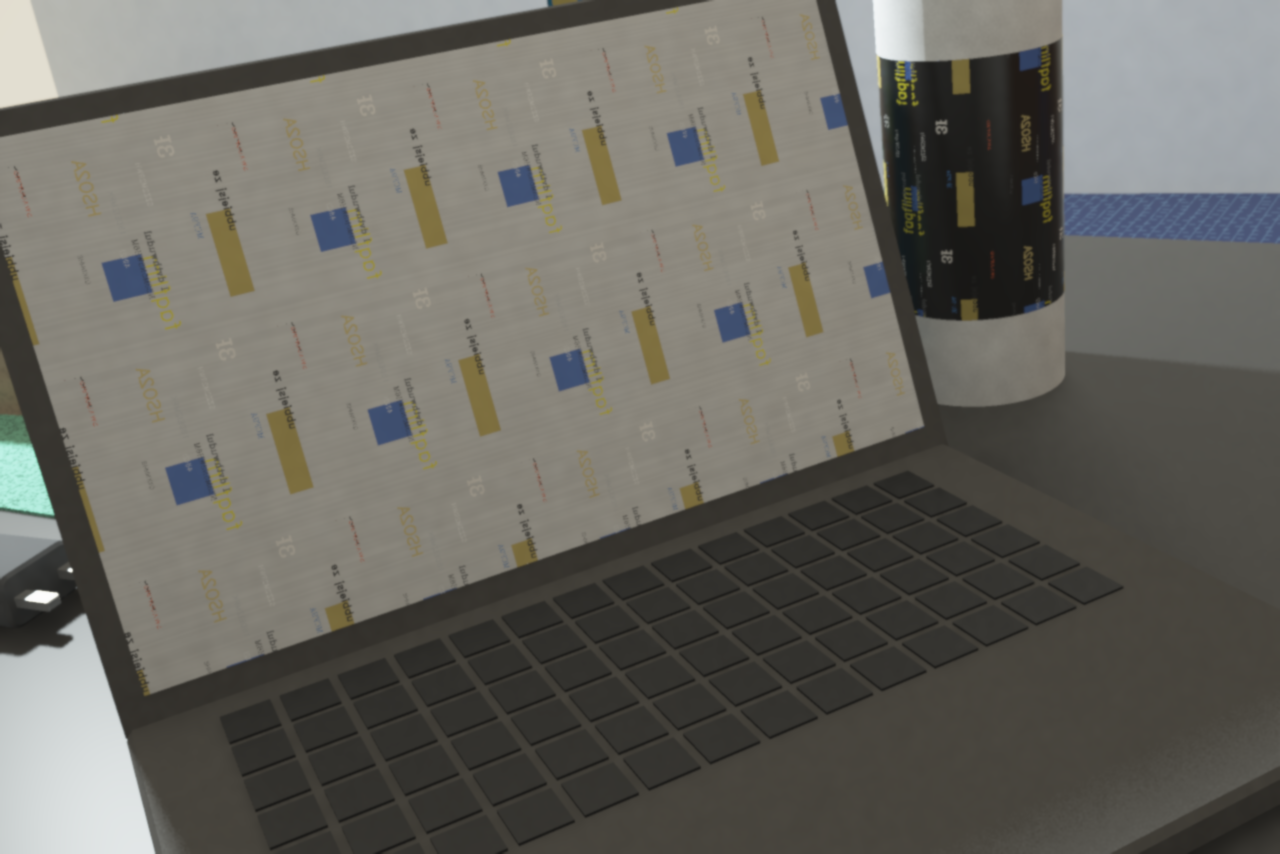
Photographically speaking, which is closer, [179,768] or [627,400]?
[179,768]

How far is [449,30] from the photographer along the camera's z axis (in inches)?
18.46

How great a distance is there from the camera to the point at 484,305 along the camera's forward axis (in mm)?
472

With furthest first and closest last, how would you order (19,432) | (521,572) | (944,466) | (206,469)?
(19,432), (944,466), (521,572), (206,469)

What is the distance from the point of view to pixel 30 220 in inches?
16.46

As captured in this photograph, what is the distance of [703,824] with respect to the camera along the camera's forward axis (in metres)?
0.353

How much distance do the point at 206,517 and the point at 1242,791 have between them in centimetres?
31.0

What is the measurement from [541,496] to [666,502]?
0.156 ft

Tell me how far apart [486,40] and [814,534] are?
0.208 m

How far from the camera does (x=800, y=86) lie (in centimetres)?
52.0

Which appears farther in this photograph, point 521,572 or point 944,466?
point 944,466

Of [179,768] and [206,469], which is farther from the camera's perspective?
[206,469]

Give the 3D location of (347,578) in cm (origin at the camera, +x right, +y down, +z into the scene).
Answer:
(-9.7, 5.0, 45.3)

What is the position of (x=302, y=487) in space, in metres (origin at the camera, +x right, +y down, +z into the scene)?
(-0.110, 0.020, 0.448)

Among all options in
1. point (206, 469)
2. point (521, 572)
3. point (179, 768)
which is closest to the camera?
point (179, 768)

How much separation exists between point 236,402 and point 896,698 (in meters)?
0.226

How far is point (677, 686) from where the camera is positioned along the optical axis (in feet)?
1.347

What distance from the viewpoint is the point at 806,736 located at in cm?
38.1

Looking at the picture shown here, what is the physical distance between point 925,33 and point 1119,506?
20.1 cm

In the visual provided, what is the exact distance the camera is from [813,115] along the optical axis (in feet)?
1.711

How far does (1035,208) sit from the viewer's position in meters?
0.570

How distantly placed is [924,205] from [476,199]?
205 millimetres

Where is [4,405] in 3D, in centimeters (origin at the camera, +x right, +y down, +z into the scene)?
(-34.9, -1.2, 75.1)
